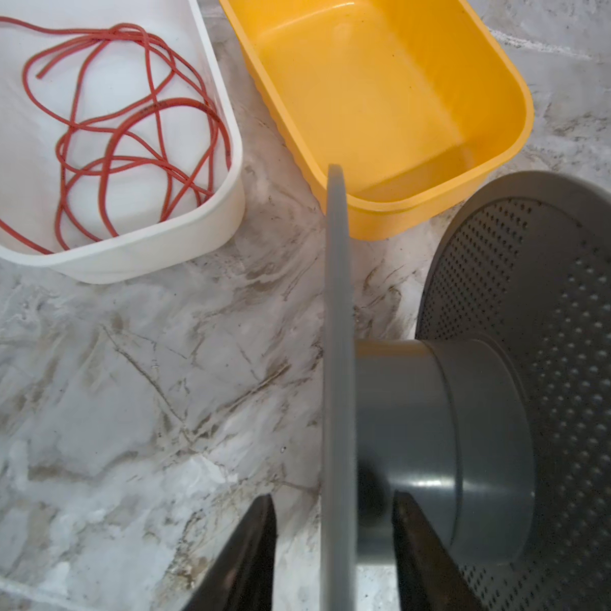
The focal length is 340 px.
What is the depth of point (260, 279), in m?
0.264
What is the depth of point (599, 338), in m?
0.090
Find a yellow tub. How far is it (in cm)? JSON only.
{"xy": [394, 92], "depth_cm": 30.7}
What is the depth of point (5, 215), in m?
0.218
